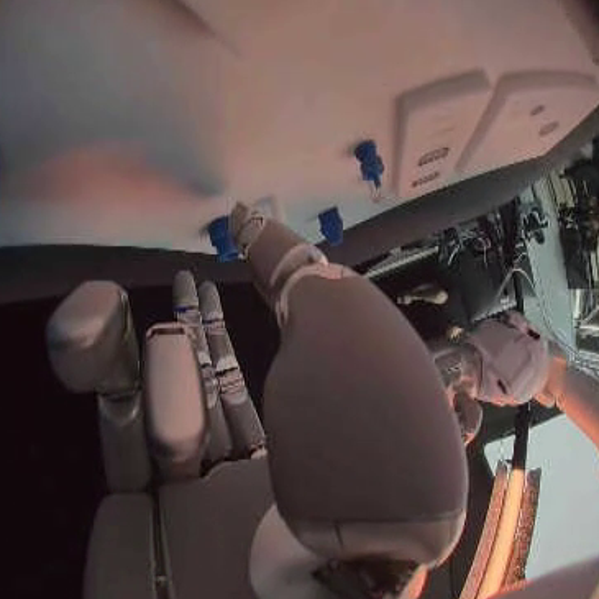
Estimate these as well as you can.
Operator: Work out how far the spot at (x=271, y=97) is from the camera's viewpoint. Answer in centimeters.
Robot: Its depth is about 7.1 cm.
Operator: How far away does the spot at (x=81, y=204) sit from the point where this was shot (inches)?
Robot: Approximately 2.5 in.
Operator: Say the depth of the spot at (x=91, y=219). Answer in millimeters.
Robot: It's about 75 mm away.
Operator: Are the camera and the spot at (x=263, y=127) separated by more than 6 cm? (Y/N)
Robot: Y
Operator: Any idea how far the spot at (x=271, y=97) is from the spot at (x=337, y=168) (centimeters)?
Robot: I get 7.4 cm.
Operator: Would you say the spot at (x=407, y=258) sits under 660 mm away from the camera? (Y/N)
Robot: N
